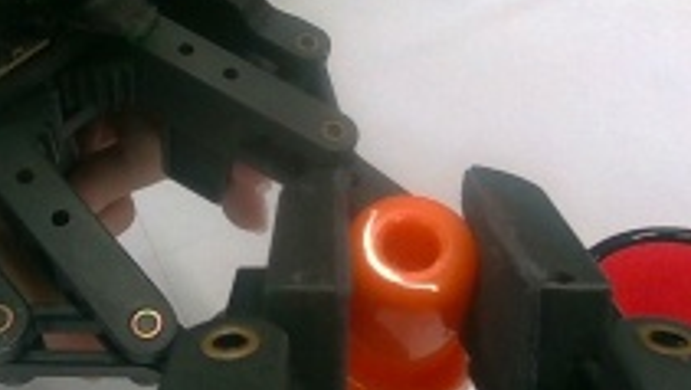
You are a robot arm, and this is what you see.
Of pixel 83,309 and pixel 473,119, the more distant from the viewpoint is pixel 473,119.
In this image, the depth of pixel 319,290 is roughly 68 mm.
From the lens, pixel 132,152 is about 168 mm away.
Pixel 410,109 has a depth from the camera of 359 mm.
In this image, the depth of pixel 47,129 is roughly 127 mm.
